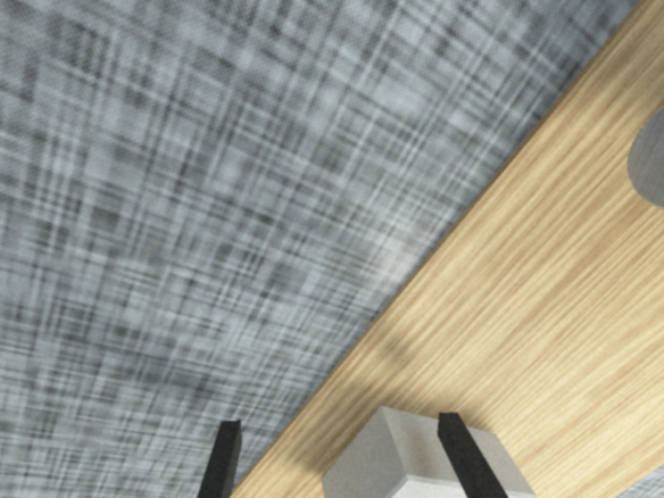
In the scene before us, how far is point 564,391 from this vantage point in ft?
0.501

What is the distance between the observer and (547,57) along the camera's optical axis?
0.085 metres

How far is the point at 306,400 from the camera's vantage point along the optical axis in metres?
0.126

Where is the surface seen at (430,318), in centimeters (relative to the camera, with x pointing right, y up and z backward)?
(3.3, -2.4, -11.6)

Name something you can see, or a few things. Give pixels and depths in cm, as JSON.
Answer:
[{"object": "block", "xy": [411, 470], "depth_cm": 11.2}]

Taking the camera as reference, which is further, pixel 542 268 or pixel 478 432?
pixel 478 432

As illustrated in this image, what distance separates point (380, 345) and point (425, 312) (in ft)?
0.063

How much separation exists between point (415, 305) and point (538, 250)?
0.142ft

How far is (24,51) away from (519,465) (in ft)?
0.798

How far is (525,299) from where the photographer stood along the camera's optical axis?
121 mm

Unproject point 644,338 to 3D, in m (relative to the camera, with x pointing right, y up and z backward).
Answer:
(0.130, -0.037, -0.145)

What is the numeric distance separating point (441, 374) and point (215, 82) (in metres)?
0.123

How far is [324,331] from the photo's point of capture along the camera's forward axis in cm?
11.2

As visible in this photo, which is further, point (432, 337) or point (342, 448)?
point (342, 448)

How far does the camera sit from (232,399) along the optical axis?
0.390 ft

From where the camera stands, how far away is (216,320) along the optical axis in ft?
0.334

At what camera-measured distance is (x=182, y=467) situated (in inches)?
5.14
